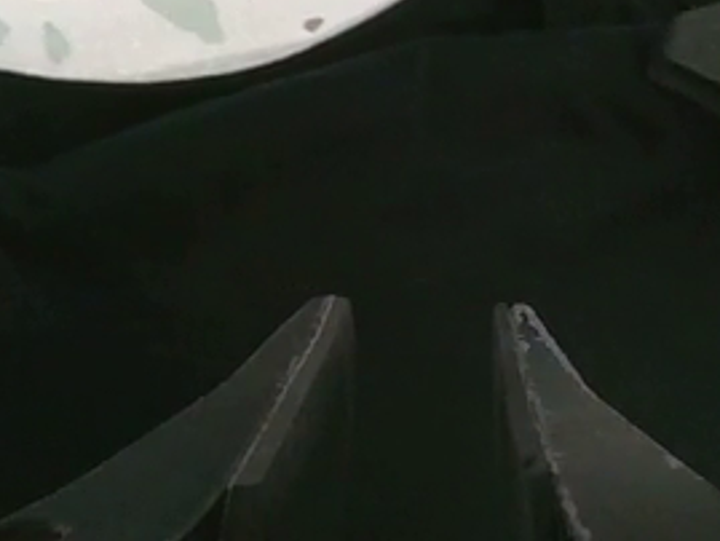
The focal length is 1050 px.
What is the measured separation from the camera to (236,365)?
23.3cm

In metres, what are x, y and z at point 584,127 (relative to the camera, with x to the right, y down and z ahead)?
(0.061, -0.039, 0.278)

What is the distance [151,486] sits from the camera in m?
0.087

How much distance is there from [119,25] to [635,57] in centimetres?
13.9

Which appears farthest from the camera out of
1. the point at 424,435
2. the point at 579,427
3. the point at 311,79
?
the point at 424,435

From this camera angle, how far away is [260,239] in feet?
0.774

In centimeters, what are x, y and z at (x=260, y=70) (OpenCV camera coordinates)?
(-2.3, -4.7, 24.4)

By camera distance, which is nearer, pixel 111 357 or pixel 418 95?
pixel 111 357

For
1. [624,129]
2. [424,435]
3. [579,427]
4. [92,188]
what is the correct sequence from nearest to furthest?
[579,427] → [92,188] → [424,435] → [624,129]

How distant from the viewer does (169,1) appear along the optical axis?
23.4 centimetres

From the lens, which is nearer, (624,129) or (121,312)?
(121,312)

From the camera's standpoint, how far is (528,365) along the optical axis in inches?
4.49

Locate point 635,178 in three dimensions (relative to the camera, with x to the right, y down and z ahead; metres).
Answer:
(0.078, -0.026, 0.289)

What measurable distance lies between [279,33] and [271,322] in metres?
0.068

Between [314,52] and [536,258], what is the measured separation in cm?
8.0

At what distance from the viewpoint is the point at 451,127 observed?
10.18 inches

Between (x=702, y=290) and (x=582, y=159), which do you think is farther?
(x=702, y=290)

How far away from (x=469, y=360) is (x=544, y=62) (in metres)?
0.080

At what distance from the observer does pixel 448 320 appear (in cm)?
26.2

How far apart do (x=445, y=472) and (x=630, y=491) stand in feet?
0.606

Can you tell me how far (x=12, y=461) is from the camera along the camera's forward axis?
0.678 ft

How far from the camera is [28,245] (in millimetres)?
207
